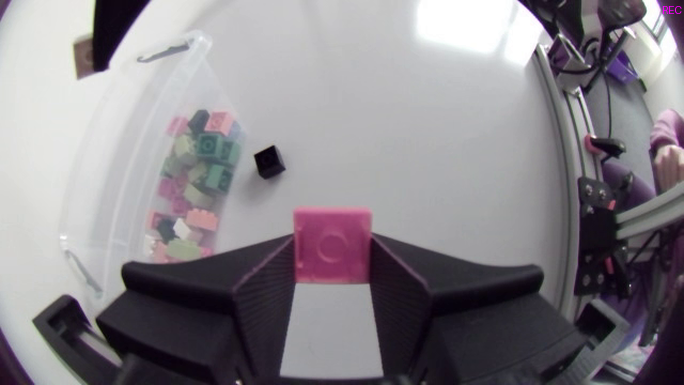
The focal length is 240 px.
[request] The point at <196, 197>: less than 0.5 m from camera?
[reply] Yes.
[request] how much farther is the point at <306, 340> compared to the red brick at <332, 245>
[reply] Approximately 0.138 m.
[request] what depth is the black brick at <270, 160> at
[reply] Approximately 0.300 m.
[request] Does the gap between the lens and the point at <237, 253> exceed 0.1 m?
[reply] No.
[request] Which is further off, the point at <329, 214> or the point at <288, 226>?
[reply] The point at <288, 226>.
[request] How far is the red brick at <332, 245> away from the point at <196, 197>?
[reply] Approximately 0.214 m.
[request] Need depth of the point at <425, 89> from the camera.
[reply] Approximately 0.322 m.
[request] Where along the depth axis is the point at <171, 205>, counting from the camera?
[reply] Approximately 0.202 m.
